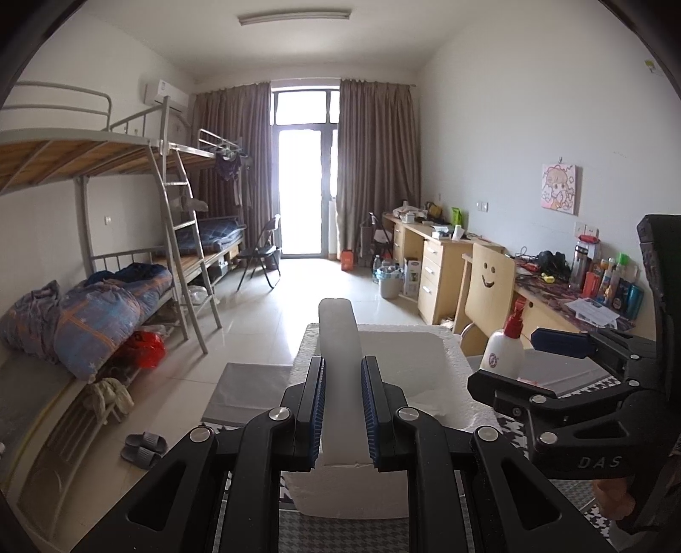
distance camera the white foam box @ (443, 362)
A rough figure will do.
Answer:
Maybe 27 cm.
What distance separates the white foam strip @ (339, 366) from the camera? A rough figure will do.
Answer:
Close to 13 cm.
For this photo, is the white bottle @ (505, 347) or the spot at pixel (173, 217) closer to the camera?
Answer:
The white bottle @ (505, 347) is closest.
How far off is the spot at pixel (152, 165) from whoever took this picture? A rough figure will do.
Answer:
114 cm, roughly.
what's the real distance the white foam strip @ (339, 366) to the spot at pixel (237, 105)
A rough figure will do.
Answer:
Straight line: 410 cm.
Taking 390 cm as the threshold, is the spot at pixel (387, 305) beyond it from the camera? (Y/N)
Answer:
N
